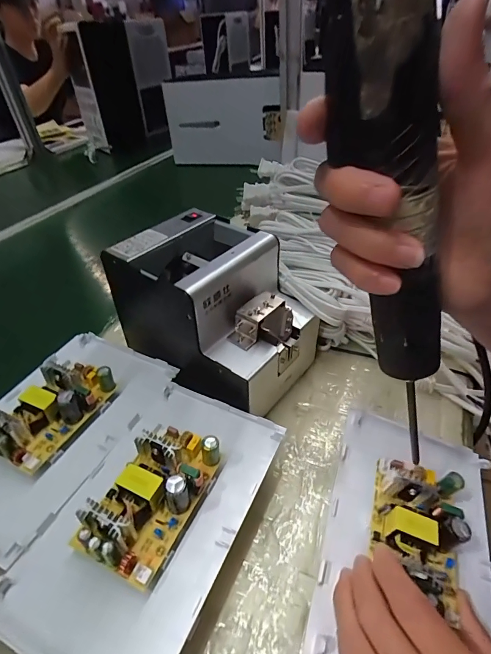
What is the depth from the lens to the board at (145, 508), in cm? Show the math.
Opposite edges: (189, 431), (108, 568)
Actual size parallel to the image plane ≈ 11.0 cm
Size in the image = √((189 − 108)² + (568 − 431)²) = 159 px
Focal length ≈ 380 px
Distance = focal length × actual size / size in the image = 380 × 11.0 / 159 = 26.3 cm
